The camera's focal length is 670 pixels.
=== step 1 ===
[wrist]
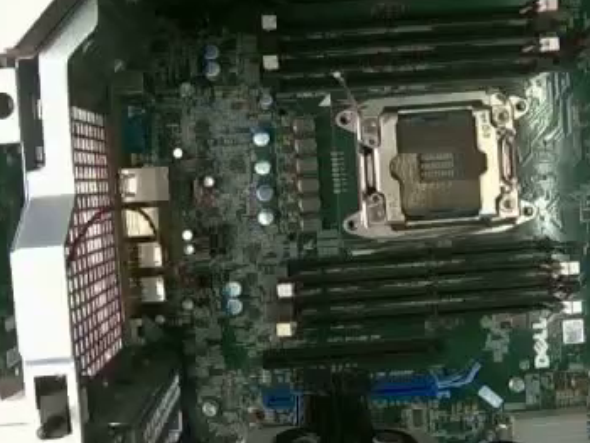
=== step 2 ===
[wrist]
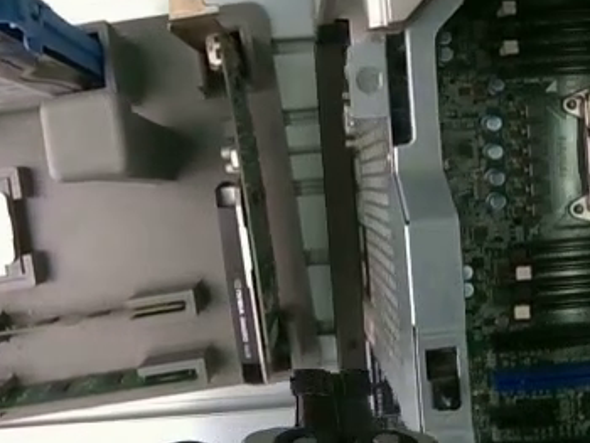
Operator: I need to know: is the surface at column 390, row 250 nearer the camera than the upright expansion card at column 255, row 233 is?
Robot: yes
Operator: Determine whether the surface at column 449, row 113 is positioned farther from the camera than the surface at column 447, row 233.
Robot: yes
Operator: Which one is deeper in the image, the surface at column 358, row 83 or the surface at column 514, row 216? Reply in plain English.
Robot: The surface at column 514, row 216 is the more distant one.
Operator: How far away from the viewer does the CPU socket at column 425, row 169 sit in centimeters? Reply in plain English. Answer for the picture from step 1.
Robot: The camera is 35.1 centimeters from the CPU socket at column 425, row 169.
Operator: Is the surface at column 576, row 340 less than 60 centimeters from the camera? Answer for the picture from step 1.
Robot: yes
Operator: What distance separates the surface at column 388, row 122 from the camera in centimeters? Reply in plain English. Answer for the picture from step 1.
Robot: 34.8 centimeters from the camera.
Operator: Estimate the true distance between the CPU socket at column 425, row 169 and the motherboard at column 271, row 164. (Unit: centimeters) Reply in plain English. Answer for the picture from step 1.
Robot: 8.1 centimeters
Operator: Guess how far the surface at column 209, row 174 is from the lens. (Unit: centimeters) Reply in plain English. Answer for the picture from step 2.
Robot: Maybe 36.2 centimeters.
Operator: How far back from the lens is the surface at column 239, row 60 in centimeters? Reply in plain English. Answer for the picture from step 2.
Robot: Estimated at 31.8 centimeters.
